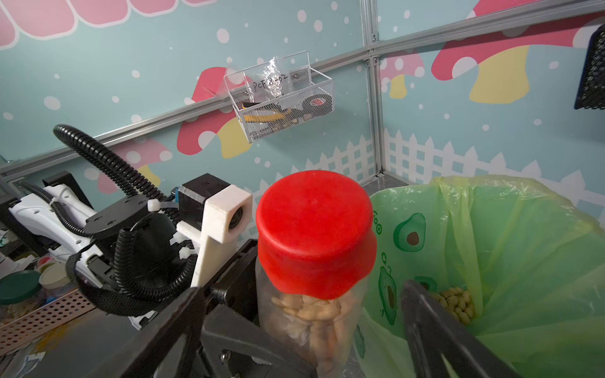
[request] my fingertips and the jar near (316, 260): how far apart? Reply in plain English.
[reply] 2.0 cm.
[request] Determine if the end effector, advanced 30 cm along its pointing direction, would still be short of the green-bagged bin near (492, 235).
[reply] no
[request] quick check: the green-bagged bin near (492, 235) left or right of the tool tip
Reply in plain English.
[reply] Hmm, right.
[request] How long is a straight line from the fingertips to the red lid near (314, 213)? Reply in plain English.
[reply] Something like 4.0 cm.
